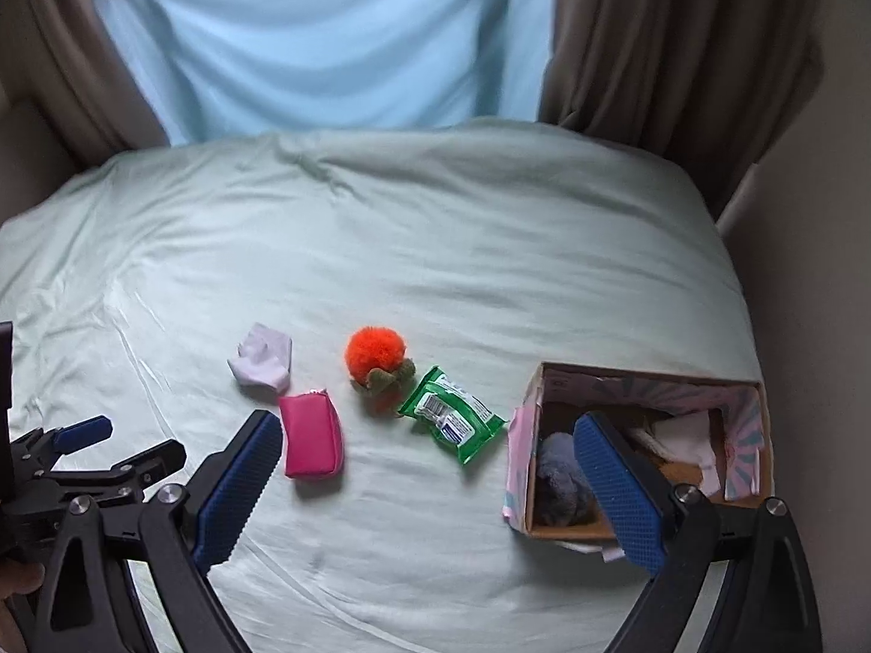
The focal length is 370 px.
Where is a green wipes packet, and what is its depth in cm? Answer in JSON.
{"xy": [459, 421], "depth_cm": 39.5}
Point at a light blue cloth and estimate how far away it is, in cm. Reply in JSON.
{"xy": [255, 18], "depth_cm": 62.9}
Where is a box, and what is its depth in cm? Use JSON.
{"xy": [562, 391], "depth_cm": 38.5}
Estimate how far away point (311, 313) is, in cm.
50.2
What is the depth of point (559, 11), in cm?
45.8
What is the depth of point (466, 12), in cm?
62.3
